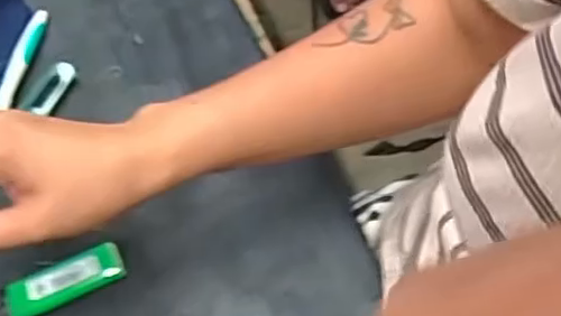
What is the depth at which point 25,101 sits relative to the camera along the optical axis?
488mm

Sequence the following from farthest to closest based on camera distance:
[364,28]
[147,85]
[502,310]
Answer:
[147,85] > [364,28] > [502,310]

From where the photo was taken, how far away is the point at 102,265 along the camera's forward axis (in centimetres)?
42.3

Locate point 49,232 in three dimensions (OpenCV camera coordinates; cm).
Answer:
(-11.1, 3.6, 34.1)

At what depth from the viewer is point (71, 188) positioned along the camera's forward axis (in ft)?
1.11

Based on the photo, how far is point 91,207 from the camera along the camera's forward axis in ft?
1.14

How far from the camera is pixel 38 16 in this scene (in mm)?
524

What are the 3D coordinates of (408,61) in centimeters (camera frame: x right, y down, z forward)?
(6.7, -5.1, 37.5)

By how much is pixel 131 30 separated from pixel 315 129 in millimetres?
204

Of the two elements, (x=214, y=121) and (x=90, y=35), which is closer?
(x=214, y=121)

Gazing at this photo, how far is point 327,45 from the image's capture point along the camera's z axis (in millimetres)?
381

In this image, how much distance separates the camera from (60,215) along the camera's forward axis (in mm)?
341

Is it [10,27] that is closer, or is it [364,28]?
[364,28]

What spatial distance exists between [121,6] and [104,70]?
0.06 metres

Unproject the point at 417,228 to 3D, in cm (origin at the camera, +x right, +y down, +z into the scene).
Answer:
(7.8, 3.9, 40.9)

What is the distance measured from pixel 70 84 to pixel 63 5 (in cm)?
7.9

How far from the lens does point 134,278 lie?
1.422 feet

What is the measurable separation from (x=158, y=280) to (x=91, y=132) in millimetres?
116

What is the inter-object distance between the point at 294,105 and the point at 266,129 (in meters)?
0.02

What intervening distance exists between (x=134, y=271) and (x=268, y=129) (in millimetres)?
134

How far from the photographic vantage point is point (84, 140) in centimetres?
35.1

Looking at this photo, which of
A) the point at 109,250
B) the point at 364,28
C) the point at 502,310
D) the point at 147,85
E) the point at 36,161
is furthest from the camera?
the point at 147,85

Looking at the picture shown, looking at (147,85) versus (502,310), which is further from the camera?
(147,85)
